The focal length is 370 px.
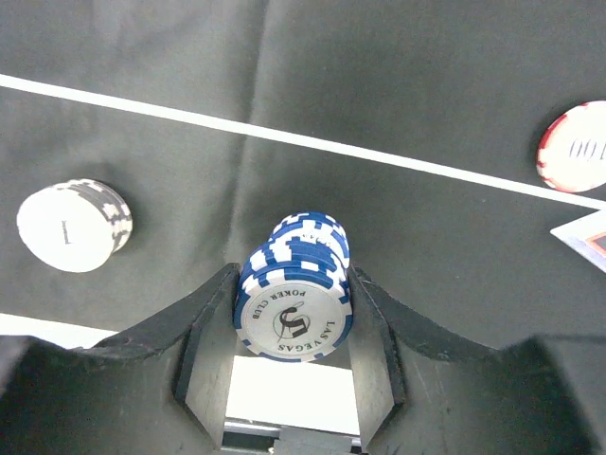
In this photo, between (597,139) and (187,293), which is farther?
(187,293)

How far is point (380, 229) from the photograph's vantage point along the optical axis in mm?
186

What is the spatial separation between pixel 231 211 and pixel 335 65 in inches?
3.22

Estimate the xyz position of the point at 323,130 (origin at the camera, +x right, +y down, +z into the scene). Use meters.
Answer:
(0.010, -0.042, 0.166)

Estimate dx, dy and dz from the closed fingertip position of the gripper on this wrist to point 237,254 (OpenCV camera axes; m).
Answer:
(-0.030, -0.004, 0.043)

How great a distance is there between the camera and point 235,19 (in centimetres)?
14.7

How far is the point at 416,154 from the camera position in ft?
0.56

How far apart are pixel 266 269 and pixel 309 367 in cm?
13.3

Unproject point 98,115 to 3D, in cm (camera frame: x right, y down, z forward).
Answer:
(-8.9, -4.9, 16.3)

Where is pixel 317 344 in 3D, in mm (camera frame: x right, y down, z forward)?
(6, 40, 127)

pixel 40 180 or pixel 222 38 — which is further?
pixel 40 180

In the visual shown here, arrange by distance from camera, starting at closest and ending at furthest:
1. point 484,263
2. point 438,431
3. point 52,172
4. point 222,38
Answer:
1. point 438,431
2. point 222,38
3. point 52,172
4. point 484,263

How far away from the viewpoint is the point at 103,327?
214 mm

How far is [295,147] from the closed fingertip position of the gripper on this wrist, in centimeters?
5.8

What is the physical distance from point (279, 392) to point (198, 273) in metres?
0.10

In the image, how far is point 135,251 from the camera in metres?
0.19

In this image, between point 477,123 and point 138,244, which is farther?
point 138,244

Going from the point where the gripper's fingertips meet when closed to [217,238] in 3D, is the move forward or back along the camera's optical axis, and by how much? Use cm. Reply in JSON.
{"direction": "forward", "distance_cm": 3.9}

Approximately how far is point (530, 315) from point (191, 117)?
0.21 metres

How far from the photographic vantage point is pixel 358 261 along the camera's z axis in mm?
194

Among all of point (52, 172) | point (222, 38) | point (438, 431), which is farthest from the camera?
point (52, 172)

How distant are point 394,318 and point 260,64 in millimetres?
116

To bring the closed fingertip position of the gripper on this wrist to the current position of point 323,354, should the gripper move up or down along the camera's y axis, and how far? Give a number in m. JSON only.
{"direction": "down", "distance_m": 0.026}

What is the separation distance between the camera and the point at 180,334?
0.08 m

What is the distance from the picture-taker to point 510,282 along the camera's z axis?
19.9cm

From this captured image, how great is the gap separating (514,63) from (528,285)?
11.6 centimetres

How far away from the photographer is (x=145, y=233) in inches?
7.38
